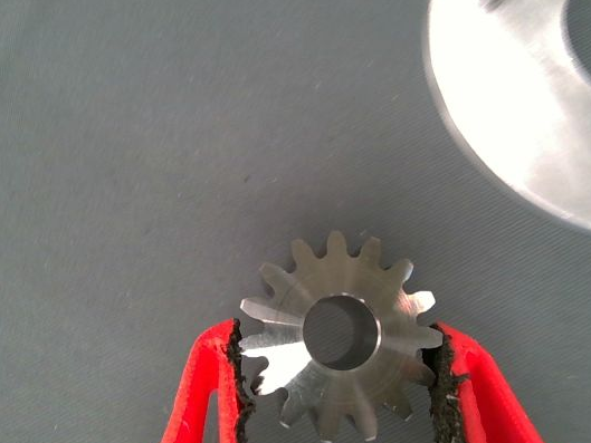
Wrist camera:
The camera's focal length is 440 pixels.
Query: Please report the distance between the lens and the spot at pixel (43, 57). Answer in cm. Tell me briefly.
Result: The range from the camera to the spot at pixel (43, 57) is 14.6 centimeters.
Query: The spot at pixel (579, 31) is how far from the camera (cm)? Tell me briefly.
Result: The distance from the camera to the spot at pixel (579, 31) is 15.0 centimeters.
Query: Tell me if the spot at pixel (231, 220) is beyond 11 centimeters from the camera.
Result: yes
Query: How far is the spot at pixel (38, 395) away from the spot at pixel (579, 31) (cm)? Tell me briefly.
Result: Straight-line distance, the spot at pixel (38, 395) to the spot at pixel (579, 31): 21.4 centimeters.
